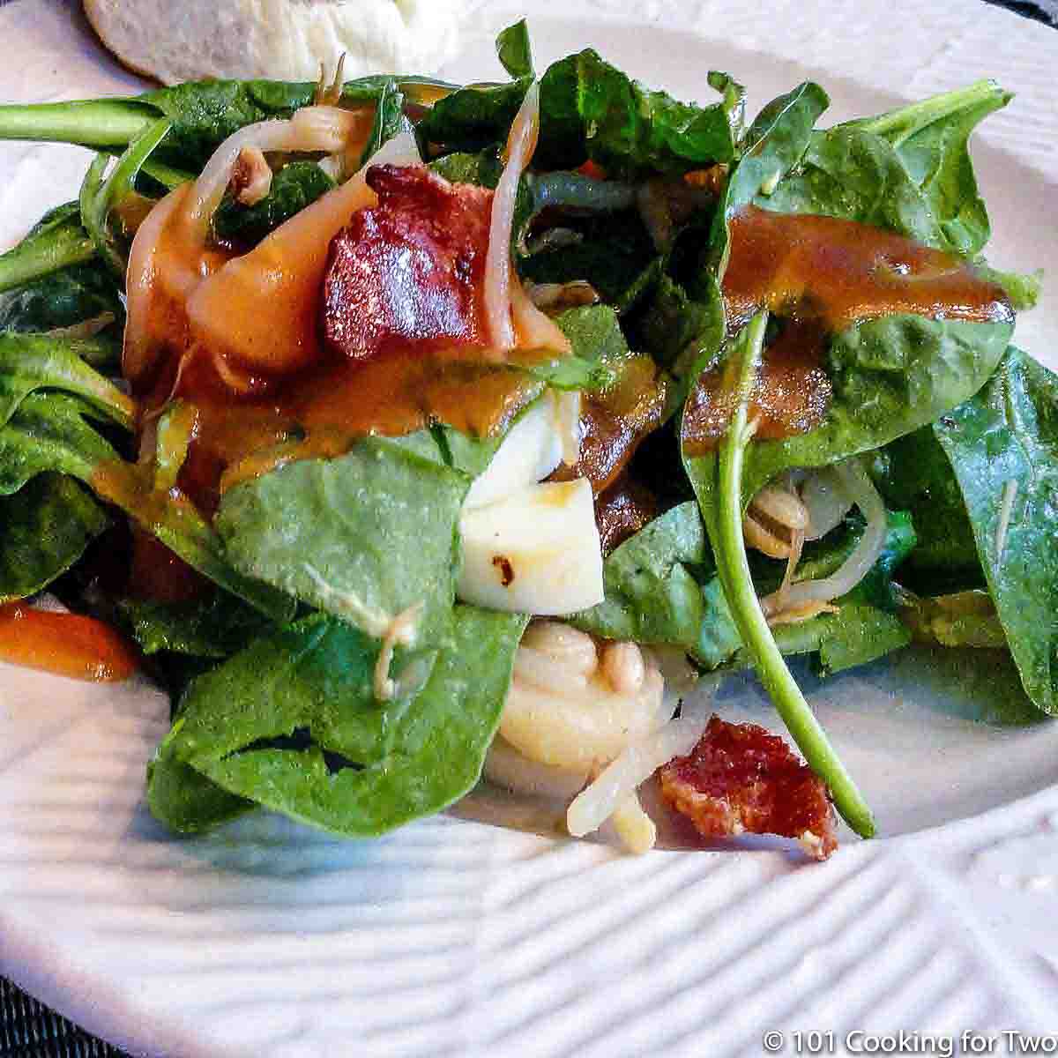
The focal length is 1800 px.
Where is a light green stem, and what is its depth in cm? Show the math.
Position in the image: (752, 608)
Edge pixels: (752, 321), (858, 832)
Apparent span = √((858 - 752)² + (832 - 321)²) = 522 px
Actual span ≈ 8.1 cm
Depth = focal length · actual span / apparent span = 1800 · 8.1 / 522 = 27.9 cm
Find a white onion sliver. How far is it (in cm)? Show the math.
Position in the image: (506, 221)
Edge pixels: (493, 346), (533, 81)
Apparent span = √((533 - 493)² + (346 - 81)²) = 268 px
Actual span ≈ 4.3 cm
Depth = focal length · actual span / apparent span = 1800 · 4.3 / 268 = 28.9 cm
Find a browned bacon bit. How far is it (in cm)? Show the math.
Position in the image: (409, 266)
Edge pixels: (365, 358), (450, 184)
Apparent span = √((450 - 365)² + (358 - 184)²) = 194 px
Actual span ≈ 3.0 cm
Depth = focal length · actual span / apparent span = 1800 · 3.0 / 194 = 27.8 cm
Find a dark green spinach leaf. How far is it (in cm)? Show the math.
Position in the image: (340, 726)
Edge pixels: (153, 768), (506, 692)
Apparent span = √((506 - 153)² + (768 - 692)²) = 361 px
Actual span ≈ 5.3 cm
Depth = focal length · actual span / apparent span = 1800 · 5.3 / 361 = 26.4 cm
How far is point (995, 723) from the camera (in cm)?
30.3
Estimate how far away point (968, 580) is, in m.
0.318
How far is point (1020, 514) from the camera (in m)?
0.304
